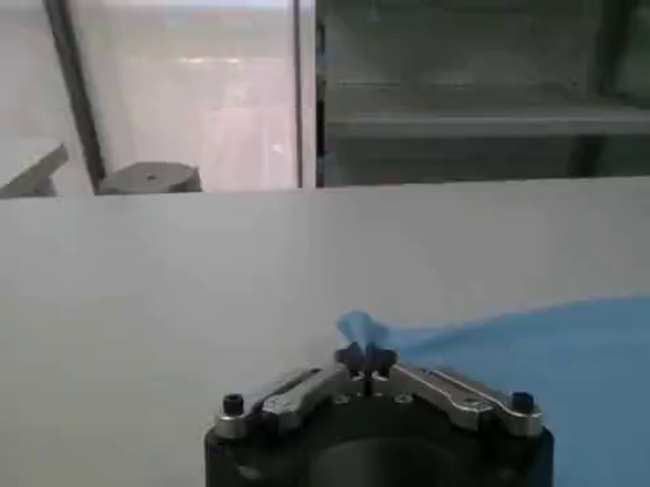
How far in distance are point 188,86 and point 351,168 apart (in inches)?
23.25

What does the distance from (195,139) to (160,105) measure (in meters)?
0.149

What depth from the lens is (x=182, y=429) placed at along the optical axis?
19.5cm

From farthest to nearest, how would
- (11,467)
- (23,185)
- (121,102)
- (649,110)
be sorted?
(121,102)
(649,110)
(23,185)
(11,467)

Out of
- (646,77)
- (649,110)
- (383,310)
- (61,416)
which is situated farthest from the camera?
(646,77)

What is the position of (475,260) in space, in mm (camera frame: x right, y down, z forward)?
(113, 12, 324)

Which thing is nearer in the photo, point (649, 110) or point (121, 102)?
point (649, 110)

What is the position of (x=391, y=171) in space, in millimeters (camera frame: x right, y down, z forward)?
(211, -228, 1380)

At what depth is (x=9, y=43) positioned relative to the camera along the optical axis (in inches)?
52.95

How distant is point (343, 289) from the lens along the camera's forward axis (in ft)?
0.953

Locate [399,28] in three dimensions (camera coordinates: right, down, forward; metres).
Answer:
(0.208, -0.599, 1.214)

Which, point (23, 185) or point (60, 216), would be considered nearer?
point (60, 216)

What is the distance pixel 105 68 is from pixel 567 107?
4.452 feet

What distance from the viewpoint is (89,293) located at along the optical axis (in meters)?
0.285

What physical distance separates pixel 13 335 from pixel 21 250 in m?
0.108

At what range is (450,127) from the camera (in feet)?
3.176

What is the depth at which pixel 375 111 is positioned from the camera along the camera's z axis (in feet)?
3.344

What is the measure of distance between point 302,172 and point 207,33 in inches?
20.10

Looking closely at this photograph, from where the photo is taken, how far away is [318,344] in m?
0.244

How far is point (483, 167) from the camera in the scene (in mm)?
1404

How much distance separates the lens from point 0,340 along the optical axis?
0.246 metres

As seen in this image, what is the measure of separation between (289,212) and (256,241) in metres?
0.061

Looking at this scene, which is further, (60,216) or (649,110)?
(649,110)
